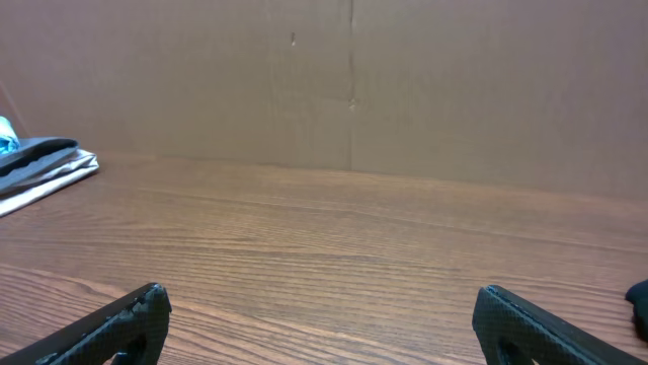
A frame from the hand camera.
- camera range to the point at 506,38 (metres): 0.482
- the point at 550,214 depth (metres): 0.490
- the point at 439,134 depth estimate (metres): 0.568
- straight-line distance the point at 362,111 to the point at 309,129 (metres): 0.108
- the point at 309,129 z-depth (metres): 0.623
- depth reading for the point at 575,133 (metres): 0.514
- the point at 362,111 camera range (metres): 0.583
